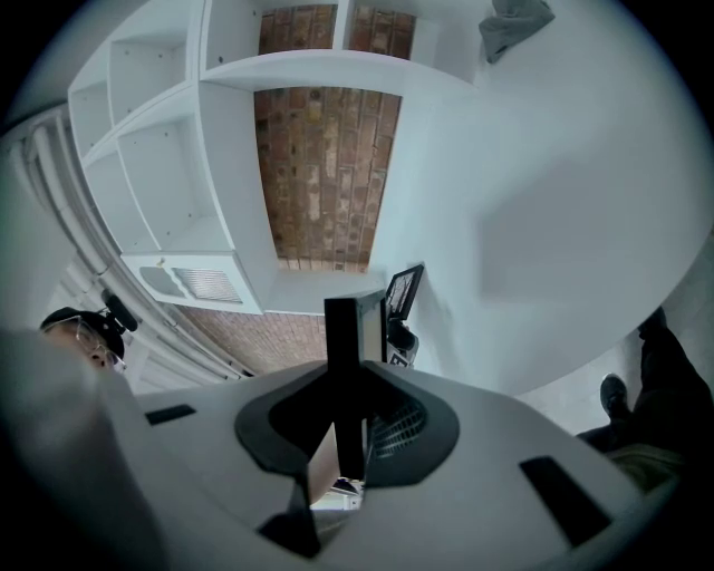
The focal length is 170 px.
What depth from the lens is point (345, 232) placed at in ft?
2.35

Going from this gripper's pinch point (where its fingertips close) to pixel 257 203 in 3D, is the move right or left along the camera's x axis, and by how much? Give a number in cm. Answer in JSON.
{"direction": "left", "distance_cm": 31.7}

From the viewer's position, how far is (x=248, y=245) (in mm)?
456

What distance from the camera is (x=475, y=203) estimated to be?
0.750 feet

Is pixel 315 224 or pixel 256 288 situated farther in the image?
pixel 315 224

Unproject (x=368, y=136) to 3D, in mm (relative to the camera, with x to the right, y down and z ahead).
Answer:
(39, -476, 448)

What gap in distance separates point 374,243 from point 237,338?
1758mm

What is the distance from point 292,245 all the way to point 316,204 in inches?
9.29

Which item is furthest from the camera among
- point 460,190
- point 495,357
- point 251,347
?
point 251,347

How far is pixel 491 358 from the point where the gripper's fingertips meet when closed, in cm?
22.5

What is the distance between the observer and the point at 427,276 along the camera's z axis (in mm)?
388

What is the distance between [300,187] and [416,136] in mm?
428

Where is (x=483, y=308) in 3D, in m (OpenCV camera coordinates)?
(0.191, 0.039, 0.218)

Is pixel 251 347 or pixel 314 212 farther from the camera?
pixel 251 347

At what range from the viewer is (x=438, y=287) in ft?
1.11

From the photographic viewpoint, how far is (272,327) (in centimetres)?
131.2

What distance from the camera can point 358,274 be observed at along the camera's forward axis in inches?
31.01

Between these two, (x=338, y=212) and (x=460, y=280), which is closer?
(x=460, y=280)

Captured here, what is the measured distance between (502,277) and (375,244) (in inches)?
20.70

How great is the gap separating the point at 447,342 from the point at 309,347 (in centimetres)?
155.8

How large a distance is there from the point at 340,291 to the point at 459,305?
50.0 cm

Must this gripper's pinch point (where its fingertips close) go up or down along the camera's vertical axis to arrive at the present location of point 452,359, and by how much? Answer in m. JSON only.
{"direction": "down", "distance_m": 0.092}

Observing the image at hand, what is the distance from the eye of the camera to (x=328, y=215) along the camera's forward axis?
2.149 feet

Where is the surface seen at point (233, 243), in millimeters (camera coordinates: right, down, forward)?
(-320, -102, 378)

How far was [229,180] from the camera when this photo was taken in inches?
12.23

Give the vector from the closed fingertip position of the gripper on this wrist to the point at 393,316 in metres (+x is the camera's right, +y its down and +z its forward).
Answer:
(0.092, 0.025, 0.275)

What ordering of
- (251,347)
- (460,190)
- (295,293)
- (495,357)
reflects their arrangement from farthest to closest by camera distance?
1. (251,347)
2. (295,293)
3. (460,190)
4. (495,357)
